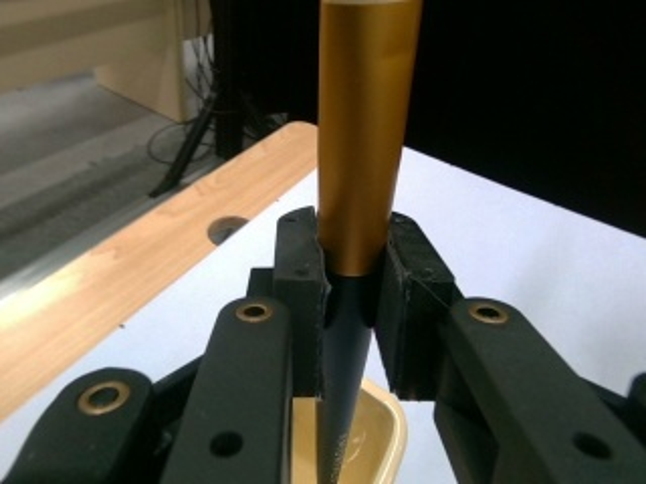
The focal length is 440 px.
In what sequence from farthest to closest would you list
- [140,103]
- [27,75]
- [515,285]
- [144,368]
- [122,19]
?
[140,103] → [122,19] → [27,75] → [515,285] → [144,368]

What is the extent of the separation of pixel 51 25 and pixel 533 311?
1509mm

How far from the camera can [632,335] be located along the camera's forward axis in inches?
14.91

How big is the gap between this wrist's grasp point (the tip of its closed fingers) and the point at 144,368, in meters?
0.237

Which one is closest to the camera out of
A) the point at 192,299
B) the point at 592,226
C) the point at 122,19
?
the point at 192,299

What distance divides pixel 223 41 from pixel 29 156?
34.11 inches

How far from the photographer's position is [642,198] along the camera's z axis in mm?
729

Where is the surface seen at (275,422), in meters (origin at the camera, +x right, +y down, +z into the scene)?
(-0.006, 0.021, 0.051)

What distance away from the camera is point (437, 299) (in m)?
0.079

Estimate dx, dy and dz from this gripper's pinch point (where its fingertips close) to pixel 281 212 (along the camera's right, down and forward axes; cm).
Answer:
(-4.6, -3.1, 32.7)

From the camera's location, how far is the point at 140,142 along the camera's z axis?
1732 millimetres

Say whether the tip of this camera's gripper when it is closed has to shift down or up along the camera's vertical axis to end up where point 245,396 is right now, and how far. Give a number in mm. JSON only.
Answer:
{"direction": "down", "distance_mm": 18}

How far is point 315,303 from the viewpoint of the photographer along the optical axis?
0.079m

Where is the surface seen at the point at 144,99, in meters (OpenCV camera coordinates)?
(-0.812, -0.646, 1.939)

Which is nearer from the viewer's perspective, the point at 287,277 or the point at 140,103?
the point at 287,277

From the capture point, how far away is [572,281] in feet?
1.375

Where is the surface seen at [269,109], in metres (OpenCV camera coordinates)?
(-0.189, -0.462, 1.522)

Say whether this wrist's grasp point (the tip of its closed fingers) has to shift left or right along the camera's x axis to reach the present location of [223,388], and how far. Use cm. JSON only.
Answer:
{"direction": "left", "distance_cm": 1.6}

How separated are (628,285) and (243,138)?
1.413m

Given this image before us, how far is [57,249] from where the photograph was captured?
1265 millimetres

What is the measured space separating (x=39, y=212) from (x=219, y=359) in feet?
5.206

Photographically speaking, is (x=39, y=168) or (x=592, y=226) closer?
(x=592, y=226)

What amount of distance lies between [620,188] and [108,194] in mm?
1435

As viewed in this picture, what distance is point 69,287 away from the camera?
358 millimetres

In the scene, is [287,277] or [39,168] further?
[39,168]

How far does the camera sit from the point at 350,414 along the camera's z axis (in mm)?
120

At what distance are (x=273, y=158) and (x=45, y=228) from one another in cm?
111.2
